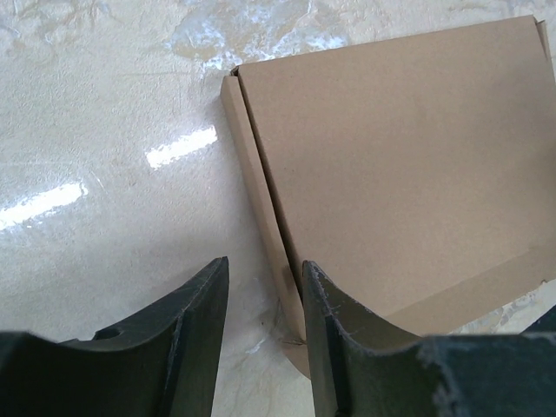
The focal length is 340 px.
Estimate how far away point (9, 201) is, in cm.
14.8
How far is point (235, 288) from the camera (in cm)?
18.1
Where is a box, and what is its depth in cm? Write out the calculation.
Location: (398, 156)
Edge pixels: (378, 42), (451, 329)
Span in pixels = √((451 − 378)² + (329 − 42)²) = 296 px
True span ≈ 15.5 cm
Depth = focal length × true span / span in pixels = 340 × 15.5 / 296 = 17.8 cm
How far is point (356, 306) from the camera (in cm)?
9.4
